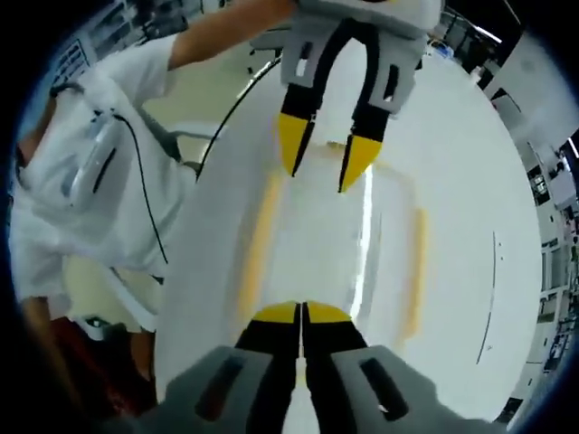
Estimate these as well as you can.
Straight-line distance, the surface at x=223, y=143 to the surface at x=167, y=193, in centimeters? 23.9 cm.
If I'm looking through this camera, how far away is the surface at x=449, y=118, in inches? 13.6 in.
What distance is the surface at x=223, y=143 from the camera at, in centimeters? 25.7 cm.
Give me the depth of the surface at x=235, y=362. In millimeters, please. 46 mm.
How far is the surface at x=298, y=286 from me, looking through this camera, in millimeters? 204 mm.
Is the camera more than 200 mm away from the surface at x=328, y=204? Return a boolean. True
